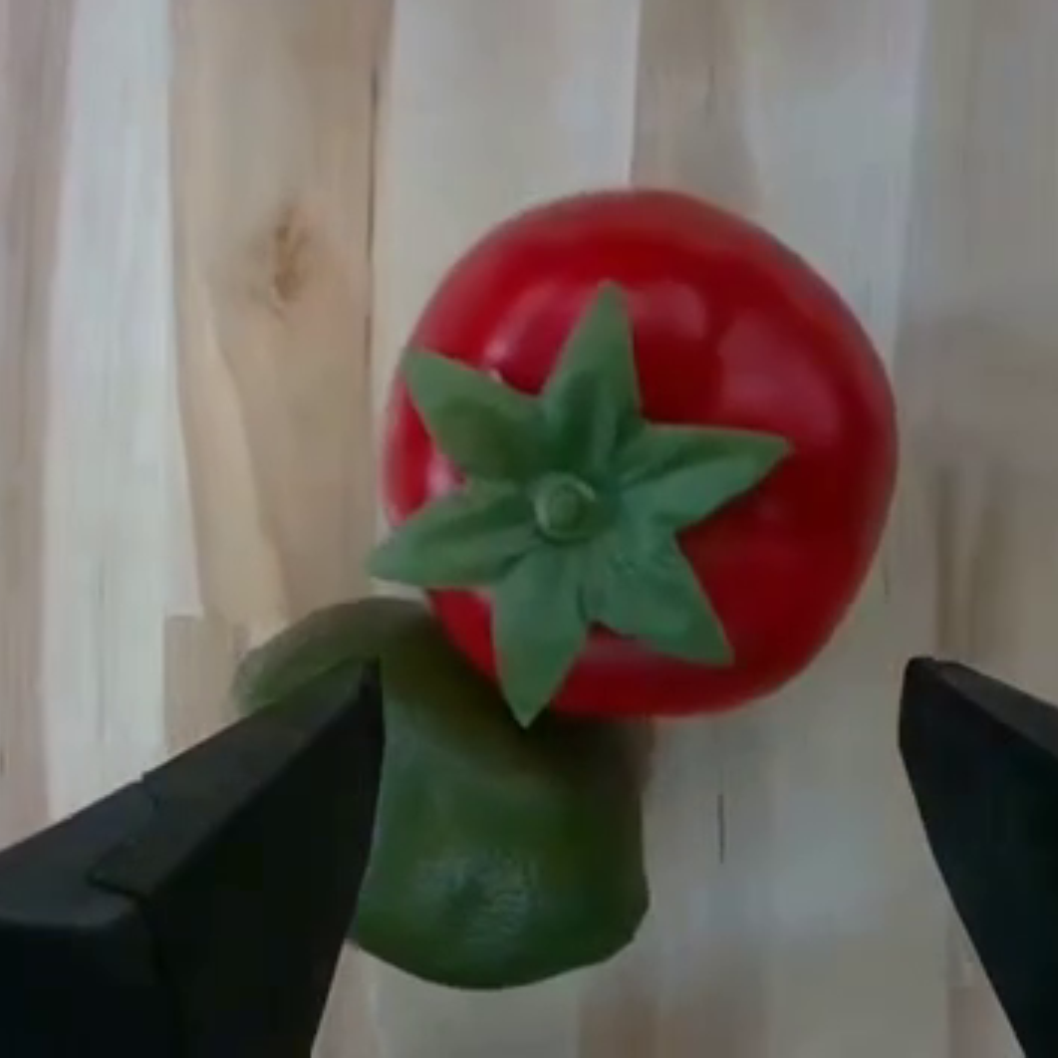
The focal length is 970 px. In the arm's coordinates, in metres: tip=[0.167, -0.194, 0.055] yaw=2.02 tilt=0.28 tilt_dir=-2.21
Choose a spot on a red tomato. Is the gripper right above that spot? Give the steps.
Red tomato: at (641, 464)
Going straight down, the gripper lands at: (650, 681)
Gap right in the image: about -0.001 m
Gap up in the image: about 0.026 m
Image right, in the arm's axes = (cos(yaw), sin(yaw)) = (cos(2.02), sin(2.02)) = (-0.434, 0.901)
Image up, in the arm's axes = (-sin(yaw), cos(yaw)) = (-0.901, -0.434)
Move = gap right * image right + gap up * image up = -0.001 * (-0.434, 0.901) + 0.026 * (-0.901, -0.434) = (-0.023, -0.012) m
Goal = tip + move = (0.167, -0.194) + (-0.023, -0.012) = (0.144, -0.206) m
Length of the move = sqrt((-0.023)^2 + (-0.012)^2) = 0.026 m
Lined up (within 0.02 m)? 0.026 >= 0.02, so no
